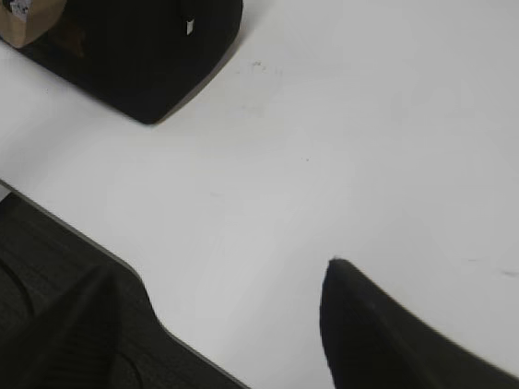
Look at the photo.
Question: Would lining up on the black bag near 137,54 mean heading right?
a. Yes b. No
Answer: b. No

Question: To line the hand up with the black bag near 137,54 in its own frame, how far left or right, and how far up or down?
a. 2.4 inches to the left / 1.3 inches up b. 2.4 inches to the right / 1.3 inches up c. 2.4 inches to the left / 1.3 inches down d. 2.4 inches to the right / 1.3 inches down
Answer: a. 2.4 inches to the left / 1.3 inches up

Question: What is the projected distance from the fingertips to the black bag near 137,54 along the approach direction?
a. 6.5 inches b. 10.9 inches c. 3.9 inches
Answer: b. 10.9 inches

